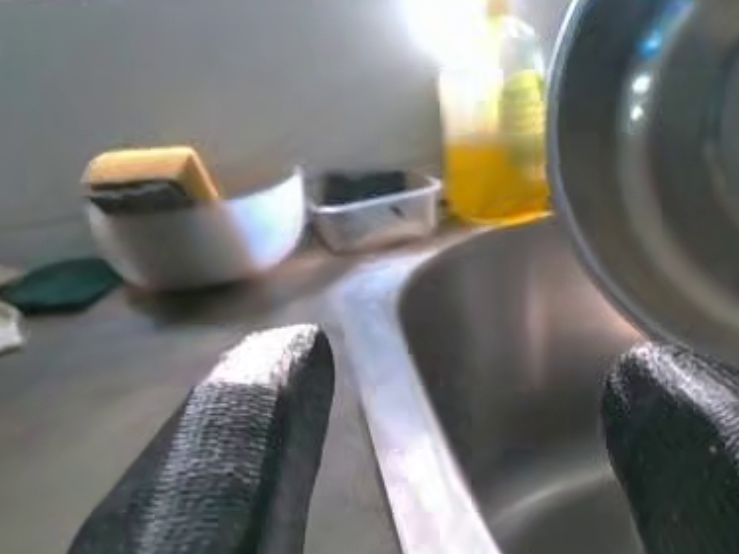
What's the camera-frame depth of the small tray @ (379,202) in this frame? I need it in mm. 534 millimeters, roughly.
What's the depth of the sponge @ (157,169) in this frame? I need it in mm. 473 millimeters, roughly.
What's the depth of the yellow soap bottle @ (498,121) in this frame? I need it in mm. 546 millimeters, roughly.
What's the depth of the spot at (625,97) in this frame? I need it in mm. 259 millimeters, roughly.
